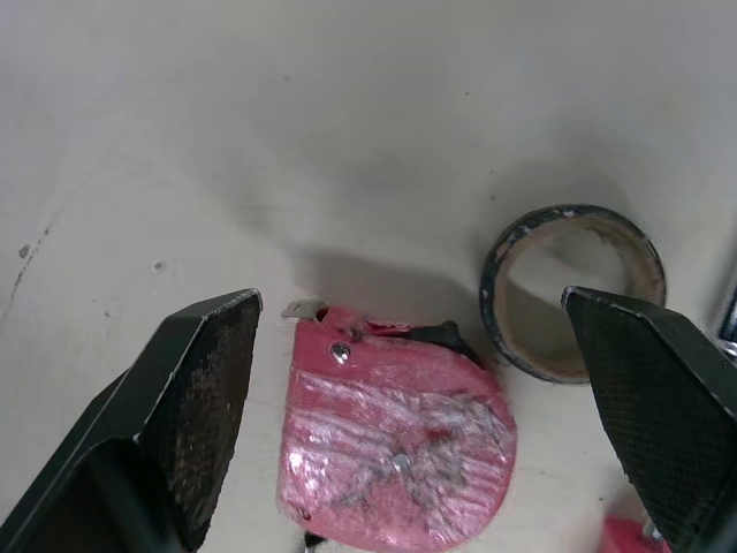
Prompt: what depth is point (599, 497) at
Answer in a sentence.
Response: The estimated depth of point (599, 497) from the camera is 12.2 centimeters.

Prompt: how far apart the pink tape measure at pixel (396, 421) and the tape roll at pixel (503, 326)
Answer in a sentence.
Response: The tape roll at pixel (503, 326) lies at a distance from the pink tape measure at pixel (396, 421) of about 3.5 centimeters.

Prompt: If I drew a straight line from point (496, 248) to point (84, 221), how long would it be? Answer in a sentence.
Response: A string stretched from point (496, 248) to point (84, 221) would measure 10.9 centimeters.

